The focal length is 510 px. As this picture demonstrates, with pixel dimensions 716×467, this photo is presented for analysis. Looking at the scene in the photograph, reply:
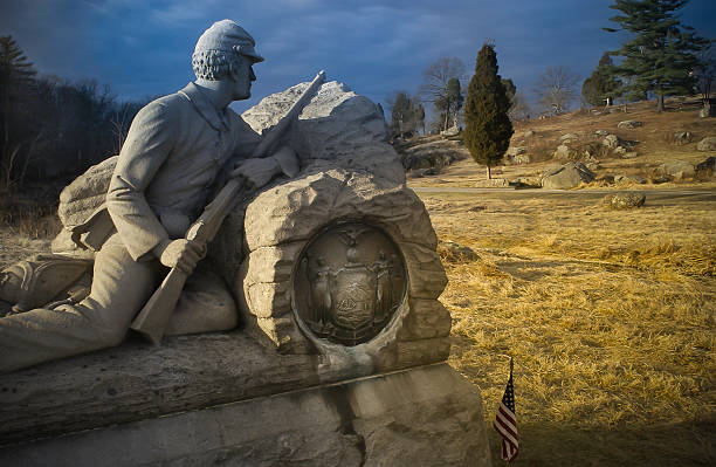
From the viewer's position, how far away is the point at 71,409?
1.87 metres

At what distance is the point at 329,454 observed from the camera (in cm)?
220

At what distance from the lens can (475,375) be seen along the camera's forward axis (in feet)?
13.0

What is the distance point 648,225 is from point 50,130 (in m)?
12.3

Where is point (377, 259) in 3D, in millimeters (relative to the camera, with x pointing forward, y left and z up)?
(2492, -94, -125)

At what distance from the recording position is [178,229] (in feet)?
7.99

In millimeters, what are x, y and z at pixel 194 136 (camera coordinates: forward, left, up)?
(2488, 793, 472)

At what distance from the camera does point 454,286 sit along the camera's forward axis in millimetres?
6164

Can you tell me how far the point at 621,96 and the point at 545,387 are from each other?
30603mm

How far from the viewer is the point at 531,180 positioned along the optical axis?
16312 mm

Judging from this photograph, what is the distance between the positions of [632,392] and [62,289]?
11.8 feet

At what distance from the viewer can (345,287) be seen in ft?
7.87

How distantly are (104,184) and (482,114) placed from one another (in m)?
16.9

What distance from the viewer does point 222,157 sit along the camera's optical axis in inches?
104

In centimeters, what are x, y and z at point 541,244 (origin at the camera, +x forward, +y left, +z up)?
(806, -288, -17)

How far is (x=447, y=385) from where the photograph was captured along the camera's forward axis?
102 inches

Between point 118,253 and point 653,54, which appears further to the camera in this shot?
point 653,54

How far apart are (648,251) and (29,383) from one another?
23.7ft

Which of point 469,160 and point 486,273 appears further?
point 469,160

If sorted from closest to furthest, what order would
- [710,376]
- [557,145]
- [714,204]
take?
[710,376] → [714,204] → [557,145]

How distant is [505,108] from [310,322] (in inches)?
687

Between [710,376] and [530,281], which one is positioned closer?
[710,376]

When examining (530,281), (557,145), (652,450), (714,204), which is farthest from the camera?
(557,145)
